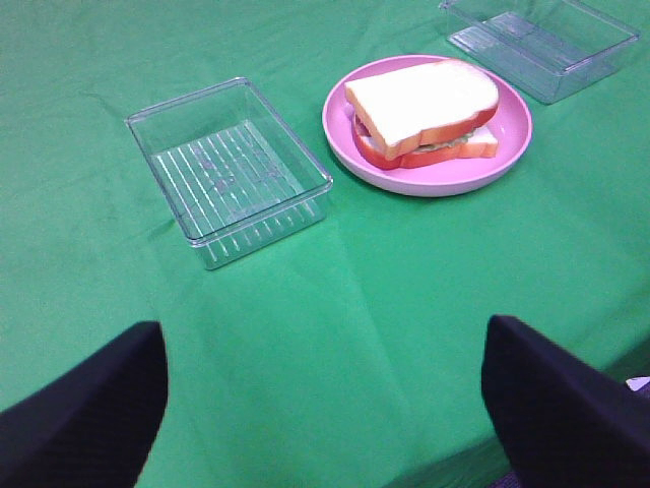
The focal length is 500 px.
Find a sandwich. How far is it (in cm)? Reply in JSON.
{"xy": [423, 114], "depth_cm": 48.1}
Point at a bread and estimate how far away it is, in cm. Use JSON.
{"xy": [481, 144], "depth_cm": 50.0}
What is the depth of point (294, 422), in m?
0.350
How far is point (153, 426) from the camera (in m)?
0.112
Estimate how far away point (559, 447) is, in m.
0.089
